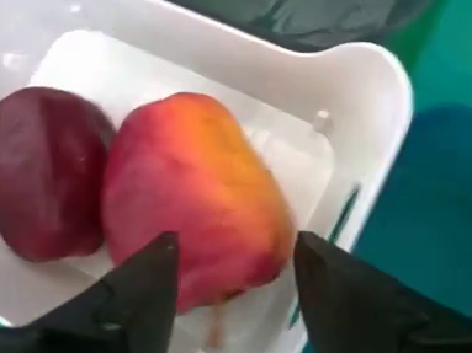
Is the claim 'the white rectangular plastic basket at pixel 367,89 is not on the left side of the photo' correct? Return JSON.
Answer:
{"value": "yes"}
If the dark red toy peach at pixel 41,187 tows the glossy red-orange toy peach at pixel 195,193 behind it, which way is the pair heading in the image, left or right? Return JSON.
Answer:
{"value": "left"}
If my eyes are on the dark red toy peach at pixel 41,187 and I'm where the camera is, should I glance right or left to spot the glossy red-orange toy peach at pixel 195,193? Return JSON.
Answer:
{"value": "right"}
